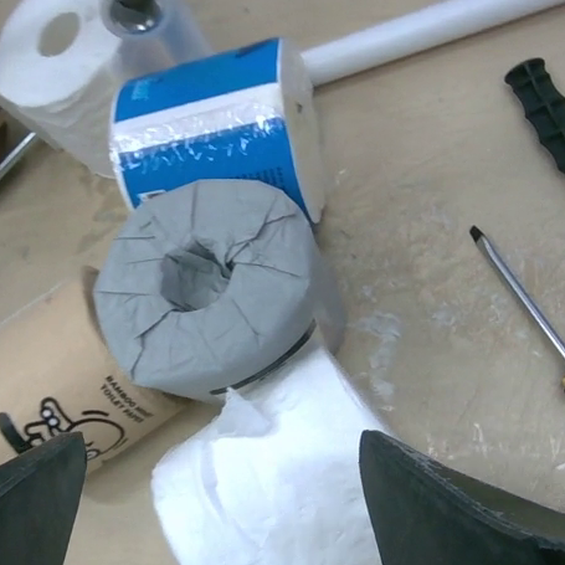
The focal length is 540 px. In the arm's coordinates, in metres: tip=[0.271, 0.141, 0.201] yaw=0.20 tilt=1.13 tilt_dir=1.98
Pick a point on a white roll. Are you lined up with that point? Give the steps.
White roll: pixel (255, 484)
Going straight down, the gripper lands at: (298, 458)
Offset right in the picture ≈ -0.019 m
Offset up in the picture ≈ -0.009 m
Picture right, in the arm's axes = (cos(yaw), sin(yaw)) = (cos(0.20), sin(0.20)) = (0.980, 0.199)
Picture up, in the arm's axes = (-sin(yaw), cos(yaw)) = (-0.199, 0.980)
Move = offset right · picture right + offset up · picture up = -0.019 · (0.980, 0.199) + (-0.009) · (-0.199, 0.980) = (-0.017, -0.013) m
Goal = tip + move = (0.271, 0.141) + (-0.017, -0.013) = (0.254, 0.128) m
Length of the move = √((-0.017)² + (-0.013)²) = 0.021 m
Lined up (within 0.02 m)? 0.021 ≥ 0.02, so no
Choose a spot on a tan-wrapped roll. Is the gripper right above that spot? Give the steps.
Tan-wrapped roll: pixel (36, 385)
Going straight down, the gripper lands at: (298, 458)
Offset right in the picture ≈ -0.145 m
Offset up in the picture ≈ 0.044 m
Picture right, in the arm's axes = (cos(yaw), sin(yaw)) = (cos(0.20), sin(0.20)) = (0.980, 0.199)
Picture up, in the arm's axes = (-sin(yaw), cos(yaw)) = (-0.199, 0.980)
Move = offset right · picture right + offset up · picture up = -0.145 · (0.980, 0.199) + 0.044 · (-0.199, 0.980) = (-0.151, 0.014) m
Goal = tip + move = (0.271, 0.141) + (-0.151, 0.014) = (0.120, 0.155) m
Length of the move = √((-0.151)² + 0.014²) = 0.152 m
Lined up (within 0.02 m)? 0.152 ≥ 0.02, so no
